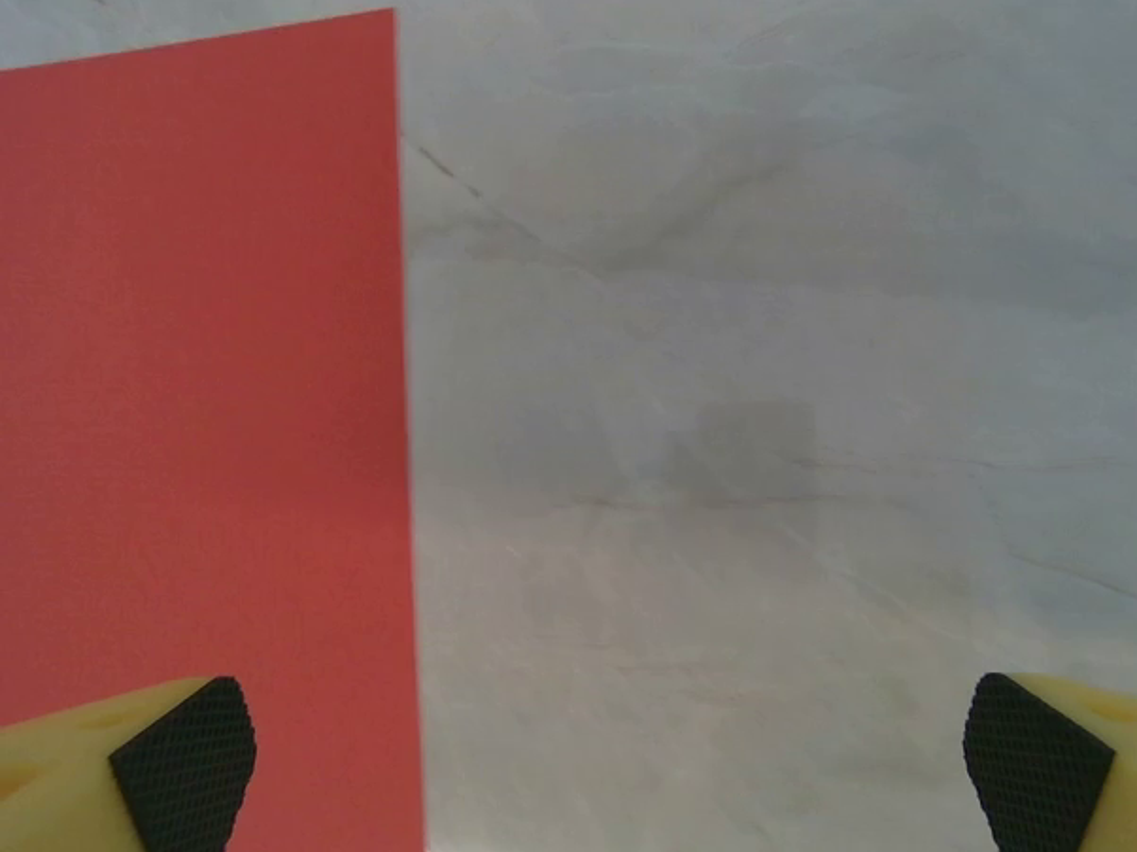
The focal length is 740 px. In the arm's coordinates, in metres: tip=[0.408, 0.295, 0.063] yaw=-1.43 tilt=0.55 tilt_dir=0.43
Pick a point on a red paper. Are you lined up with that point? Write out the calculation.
Red paper: pixel (203, 420)
Going straight down, the gripper lands at: (650, 633)
Gap right in the picture ≈ -0.096 m
Gap up in the picture ≈ 0.044 m
Picture right, in the arm's axes = (cos(yaw), sin(yaw)) = (cos(-1.43), sin(-1.43)) = (0.140, -0.990)
Picture up, in the arm's axes = (-sin(yaw), cos(yaw)) = (0.990, 0.140)
Move = gap right × picture right + gap up × picture up = -0.096 × (0.140, -0.990) + 0.044 × (0.990, 0.140) = (0.030, 0.101) m
Goal = tip + move = (0.408, 0.295) + (0.030, 0.101) = (0.438, 0.396) m
Length of the move = √(0.030² + 0.101²) = 0.105 m
Lined up (within 0.02 m)? 0.105 ≥ 0.02, so no
